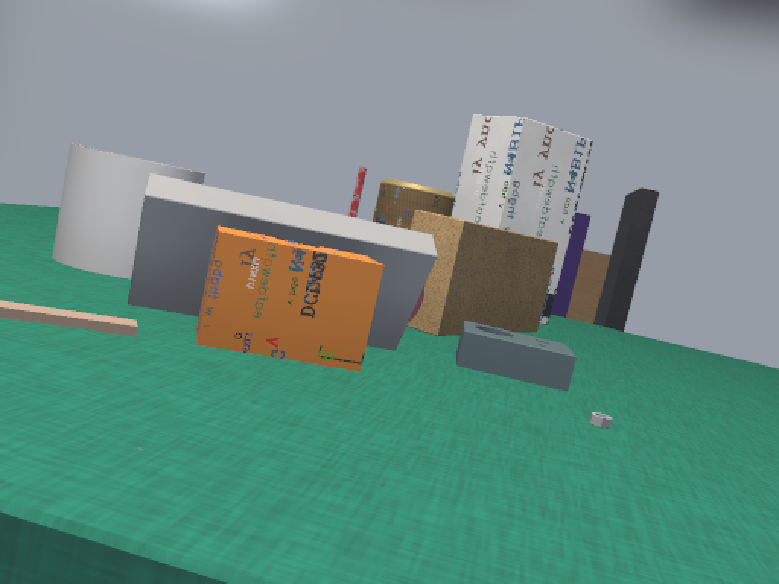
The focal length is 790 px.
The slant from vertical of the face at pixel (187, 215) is 31°.
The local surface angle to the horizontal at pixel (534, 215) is 90°.
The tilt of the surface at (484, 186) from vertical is 0°.
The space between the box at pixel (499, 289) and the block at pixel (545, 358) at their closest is 0.053 m.
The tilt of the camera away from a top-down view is 84°.
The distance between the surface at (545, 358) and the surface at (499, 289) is 0.183 m.
